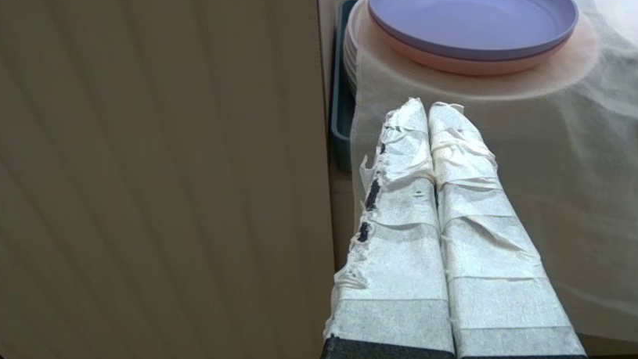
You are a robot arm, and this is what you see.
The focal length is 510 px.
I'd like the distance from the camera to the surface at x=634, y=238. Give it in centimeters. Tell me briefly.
Measured from the camera, the surface at x=634, y=238 is 41.6 centimeters away.
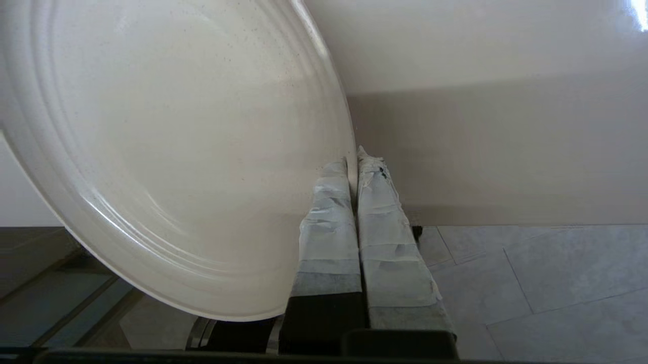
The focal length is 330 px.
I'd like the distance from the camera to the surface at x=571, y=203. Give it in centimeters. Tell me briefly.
Measured from the camera, the surface at x=571, y=203 is 18.6 centimeters away.
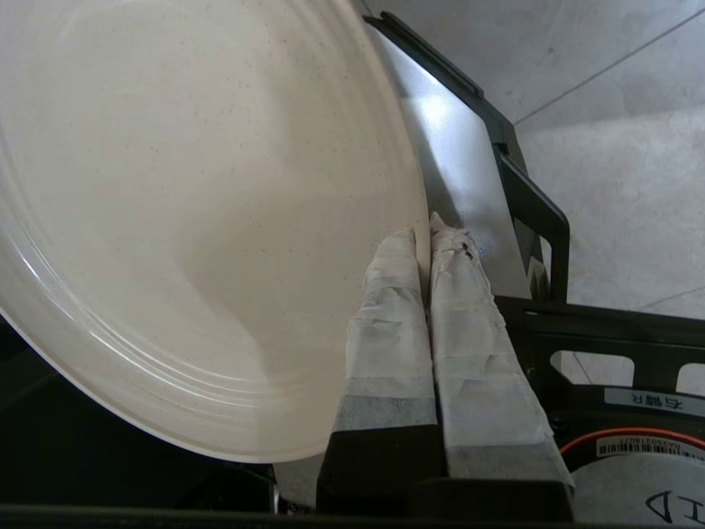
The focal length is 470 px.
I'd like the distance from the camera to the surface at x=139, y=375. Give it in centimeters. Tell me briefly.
Measured from the camera, the surface at x=139, y=375 is 21.0 centimeters away.
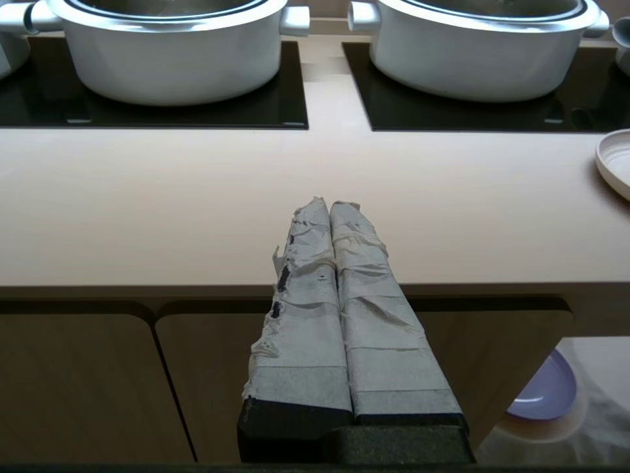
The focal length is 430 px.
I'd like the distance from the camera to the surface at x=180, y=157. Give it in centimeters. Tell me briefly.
Measured from the camera, the surface at x=180, y=157 is 49.4 centimeters away.
